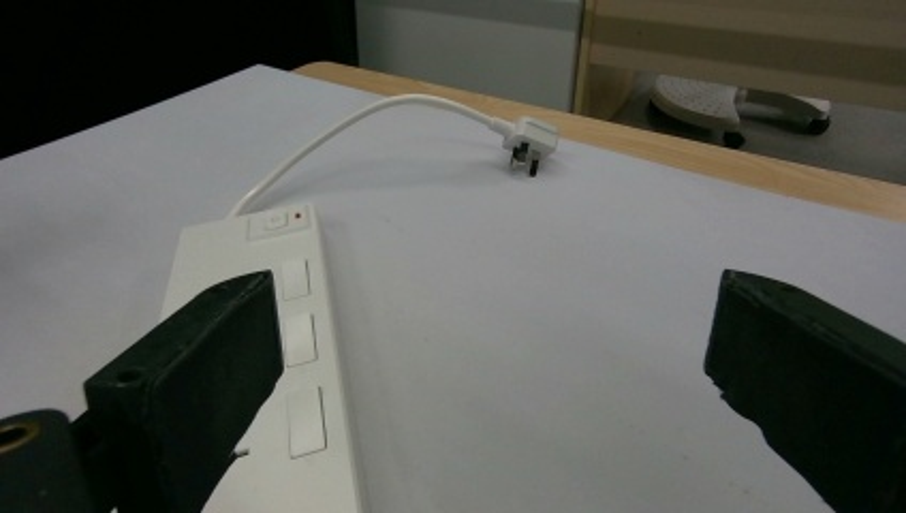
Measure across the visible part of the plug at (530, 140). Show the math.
Real span ≈ 4.0 cm
Edge pixels: (511, 166), (543, 123)
Apparent span = √((543 − 511)² + (166 − 123)²) = 54 px
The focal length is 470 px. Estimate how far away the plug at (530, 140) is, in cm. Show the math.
Depth = focal length × real span ÷ apparent span = 470 × 4.0 ÷ 54 = 34.8 cm
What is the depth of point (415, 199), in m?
0.346
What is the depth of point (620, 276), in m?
0.274
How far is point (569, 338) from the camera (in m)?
0.241
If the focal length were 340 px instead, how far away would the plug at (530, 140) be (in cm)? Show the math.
Depth = focal length × real span ÷ apparent span = 340 × 4.0 ÷ 54 = 25.2 cm
